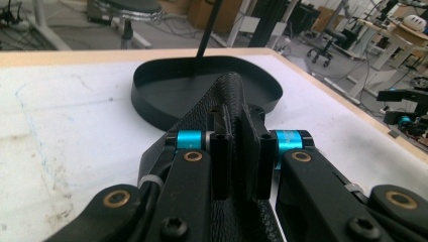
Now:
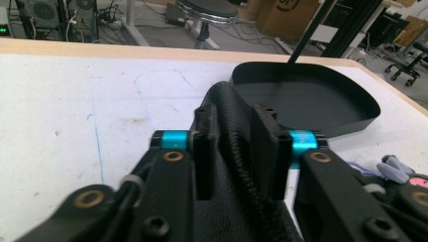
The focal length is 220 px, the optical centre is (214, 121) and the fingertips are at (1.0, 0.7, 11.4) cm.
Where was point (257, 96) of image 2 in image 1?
[168, 92]
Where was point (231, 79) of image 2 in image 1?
[133, 79]
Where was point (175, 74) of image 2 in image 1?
[72, 79]
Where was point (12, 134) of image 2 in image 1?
out of view
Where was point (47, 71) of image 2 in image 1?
out of view
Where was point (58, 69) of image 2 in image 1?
out of view
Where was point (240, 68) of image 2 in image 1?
[145, 67]
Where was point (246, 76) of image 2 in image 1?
[154, 74]
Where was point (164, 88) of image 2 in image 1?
[56, 96]
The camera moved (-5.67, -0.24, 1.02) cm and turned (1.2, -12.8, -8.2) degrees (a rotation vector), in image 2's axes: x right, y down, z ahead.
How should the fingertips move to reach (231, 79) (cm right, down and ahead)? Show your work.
Match in image 1: (133, 79)
Lens distortion: small
With the camera's turn undone = (133, 79) rotated by (-1.2, 12.8, 8.2) degrees = (191, 79)
Parallax in x = 191 − 231 = -40 px
Pixels from centre = 191 − 214 = -23 px
Depth = (focal length × move right − pixels from centre × move ahead) / parallax = (220 × (-5.67) − (-23) × 1.02) / (-40) = (-1247.4 − (-23.46)) / (-40) = -1223.94 / (-40) = 30.6 cm
Right of the camera = (x − centre x) × depth / focal length = (231 − 214) × 30.6 / 220 = 2.4 cm
Down from the camera = (y − centre y) × depth / focal length = (79 − 121) × 30.6 / 220 = -5.8 cm
Offset = (right, down, depth) − fingertips = (2.4, -5.8, 30.6) − (1.0, 0.7, 11.4) = (1.4, -6.5, 19.2) cm
Would the fingertips close on that exact spot? no
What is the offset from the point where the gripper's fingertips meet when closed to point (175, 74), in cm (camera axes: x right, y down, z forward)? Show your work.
Match in image 1: (72, 79)
Lens distortion: small
With the camera's turn undone = (72, 79) rotated by (-1.2, 12.8, 8.2) degrees = (140, 73)
Parallax in x = 140 − 175 = -35 px
Pixels from centre = 140 − 214 = -74 px
Depth = (focal length × move right − pixels from centre × move ahead) / parallax = (220 × (-5.67) − (-74) × 1.02) / (-35) = (-1247.4 − (-75.48)) / (-35) = -1171.92 / (-35) = 33.5 cm
Right of the camera = (x − centre x) × depth / focal length = (175 − 214) × 33.5 / 220 = -5.9 cm
Down from the camera = (y − centre y) × depth / focal length = (74 − 121) × 33.5 / 220 = -7.2 cm
Offset = (right, down, depth) − fingertips = (-5.9, -7.2, 33.5) − (1.0, 0.7, 11.4) = (-6.9, -7.9, 22.1) cm
Would the fingertips close on that exact spot? no
